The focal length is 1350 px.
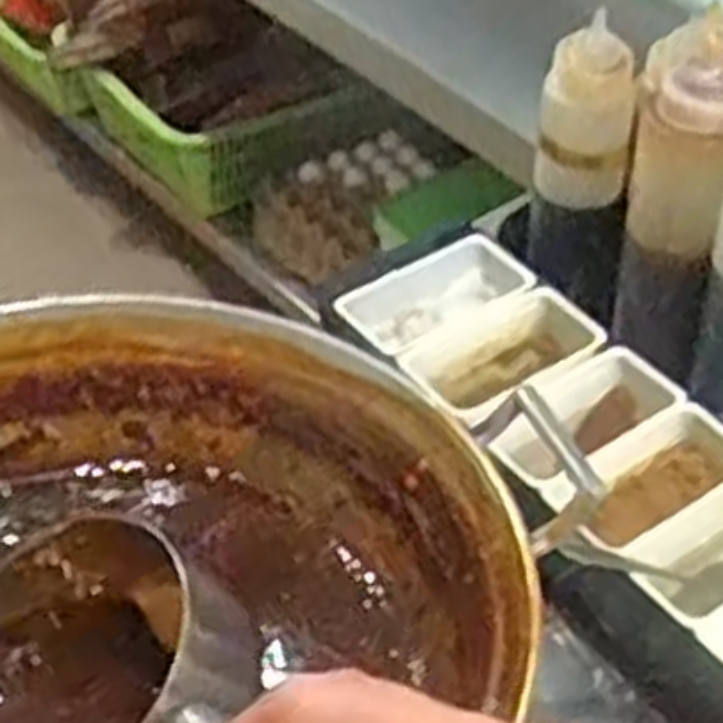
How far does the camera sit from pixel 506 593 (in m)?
0.708

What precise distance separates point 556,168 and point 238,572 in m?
0.398

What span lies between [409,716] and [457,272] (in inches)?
22.73

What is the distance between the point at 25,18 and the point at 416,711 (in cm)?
214.9

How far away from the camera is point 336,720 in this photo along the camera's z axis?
0.533 meters

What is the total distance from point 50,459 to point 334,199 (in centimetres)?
132.2

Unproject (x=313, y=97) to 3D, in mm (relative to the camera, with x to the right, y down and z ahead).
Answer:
(-67, -392, 2117)

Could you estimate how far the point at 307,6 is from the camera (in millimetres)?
1610

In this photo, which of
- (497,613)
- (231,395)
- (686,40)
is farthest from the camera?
(686,40)

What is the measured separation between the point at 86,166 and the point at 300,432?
1.956m

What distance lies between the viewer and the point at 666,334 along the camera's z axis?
100.7 cm

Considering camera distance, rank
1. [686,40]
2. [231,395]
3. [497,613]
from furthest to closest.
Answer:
[686,40] > [231,395] > [497,613]

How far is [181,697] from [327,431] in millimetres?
236

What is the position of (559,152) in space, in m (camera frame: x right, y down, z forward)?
(0.148, -0.154, 1.017)

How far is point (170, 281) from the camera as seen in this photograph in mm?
2372

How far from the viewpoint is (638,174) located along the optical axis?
3.159 ft

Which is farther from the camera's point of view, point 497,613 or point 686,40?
point 686,40

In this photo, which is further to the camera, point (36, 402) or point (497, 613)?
point (36, 402)

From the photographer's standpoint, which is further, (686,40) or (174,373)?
(686,40)

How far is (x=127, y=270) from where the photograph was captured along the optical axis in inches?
92.02

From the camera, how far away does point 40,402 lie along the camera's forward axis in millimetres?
880

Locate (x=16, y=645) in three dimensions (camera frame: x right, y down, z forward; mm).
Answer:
(-191, 159, 767)

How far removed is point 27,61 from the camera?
2.476m
